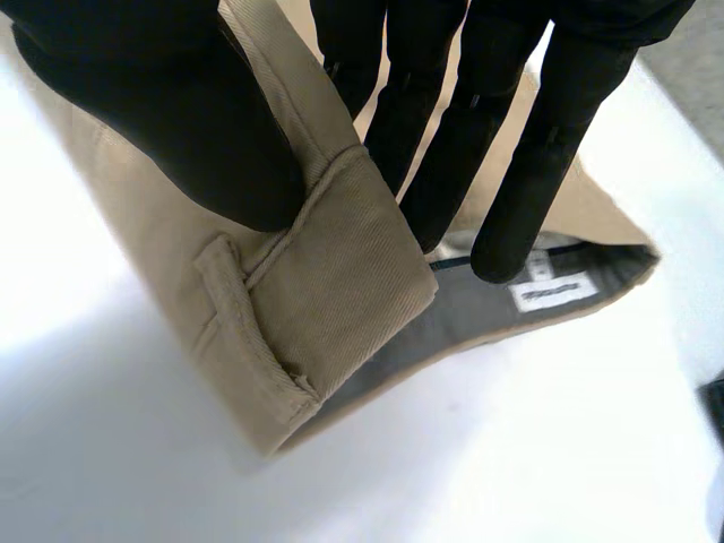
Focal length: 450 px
the surface at [122, 518] depth from viewpoint - 5.5 in
3D distance between the surface at [338, 424] and the surface at [130, 480] - 3.0 in
the surface at [31, 339] z-depth - 5.9 in
depth to the surface at [97, 208] - 6.9 in
the surface at [419, 422] depth estimate - 7.9 in
